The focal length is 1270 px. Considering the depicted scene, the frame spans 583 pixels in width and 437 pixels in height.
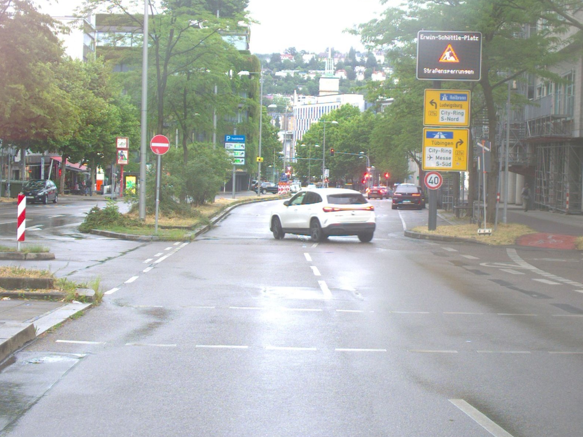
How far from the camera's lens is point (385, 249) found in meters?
33.9

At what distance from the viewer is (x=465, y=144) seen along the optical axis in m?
41.7

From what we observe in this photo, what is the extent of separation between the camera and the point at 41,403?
9.15 metres

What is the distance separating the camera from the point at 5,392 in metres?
9.81

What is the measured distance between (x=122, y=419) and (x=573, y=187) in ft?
222

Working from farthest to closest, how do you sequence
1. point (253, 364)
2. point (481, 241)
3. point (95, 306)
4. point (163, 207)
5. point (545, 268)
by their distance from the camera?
point (163, 207), point (481, 241), point (545, 268), point (95, 306), point (253, 364)

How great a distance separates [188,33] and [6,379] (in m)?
41.4

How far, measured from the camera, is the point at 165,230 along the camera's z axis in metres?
39.9

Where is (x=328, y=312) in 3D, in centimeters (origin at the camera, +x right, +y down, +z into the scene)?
(48, 121, 1644)

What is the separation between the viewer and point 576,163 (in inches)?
2897

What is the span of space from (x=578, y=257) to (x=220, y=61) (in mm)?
23439

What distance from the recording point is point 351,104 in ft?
137

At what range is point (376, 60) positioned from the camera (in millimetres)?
41720

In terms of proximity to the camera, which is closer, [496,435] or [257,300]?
[496,435]

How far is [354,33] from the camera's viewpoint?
154ft

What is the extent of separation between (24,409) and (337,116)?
33577 millimetres

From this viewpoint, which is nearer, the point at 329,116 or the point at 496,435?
the point at 496,435

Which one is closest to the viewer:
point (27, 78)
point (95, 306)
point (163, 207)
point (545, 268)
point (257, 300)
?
point (95, 306)

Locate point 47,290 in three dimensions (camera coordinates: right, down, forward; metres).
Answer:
(-3.24, 0.95, 16.84)

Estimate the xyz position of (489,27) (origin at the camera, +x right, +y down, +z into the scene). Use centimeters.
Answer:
(634, -607, 4062)

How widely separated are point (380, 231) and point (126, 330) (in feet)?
77.9

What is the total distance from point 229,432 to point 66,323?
6.08 m

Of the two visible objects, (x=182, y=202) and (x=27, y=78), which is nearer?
(x=182, y=202)
